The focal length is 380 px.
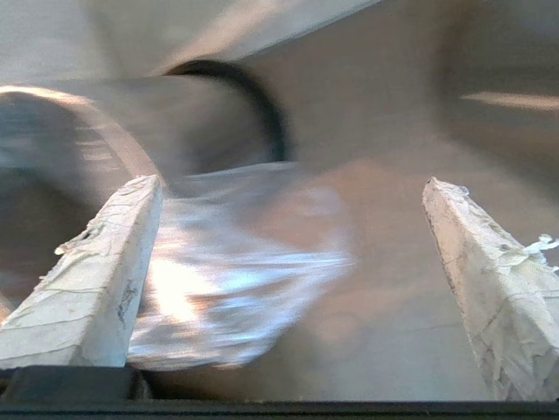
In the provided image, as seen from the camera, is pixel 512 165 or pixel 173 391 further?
pixel 173 391

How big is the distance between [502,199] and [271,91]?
1.077 ft

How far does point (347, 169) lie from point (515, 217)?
219mm

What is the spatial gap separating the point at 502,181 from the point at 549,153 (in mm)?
57

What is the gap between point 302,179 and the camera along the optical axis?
53.6 cm

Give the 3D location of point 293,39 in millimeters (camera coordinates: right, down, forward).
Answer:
(17, -219, 486)

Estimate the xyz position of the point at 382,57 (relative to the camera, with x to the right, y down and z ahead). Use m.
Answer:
(0.125, -0.186, 0.466)

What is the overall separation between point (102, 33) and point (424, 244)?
1.796 feet

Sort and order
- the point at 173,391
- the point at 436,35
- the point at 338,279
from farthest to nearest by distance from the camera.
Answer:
the point at 173,391 > the point at 338,279 > the point at 436,35

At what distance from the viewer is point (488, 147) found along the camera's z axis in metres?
0.470

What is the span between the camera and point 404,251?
1.747 ft

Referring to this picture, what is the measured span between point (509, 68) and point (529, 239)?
0.703 ft

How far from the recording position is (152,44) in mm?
526

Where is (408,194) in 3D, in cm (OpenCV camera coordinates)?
(17.0, -2.0, 50.7)

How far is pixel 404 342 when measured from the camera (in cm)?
57.5

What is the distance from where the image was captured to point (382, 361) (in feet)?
1.950

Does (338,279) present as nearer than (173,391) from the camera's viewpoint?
Yes

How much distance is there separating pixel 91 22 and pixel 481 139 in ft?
1.816

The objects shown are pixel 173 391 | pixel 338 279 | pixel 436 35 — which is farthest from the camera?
pixel 173 391

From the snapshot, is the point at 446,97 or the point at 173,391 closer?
the point at 446,97

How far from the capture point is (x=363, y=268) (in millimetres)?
553

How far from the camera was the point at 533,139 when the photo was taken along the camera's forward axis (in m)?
0.457

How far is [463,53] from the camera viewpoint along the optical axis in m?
0.446
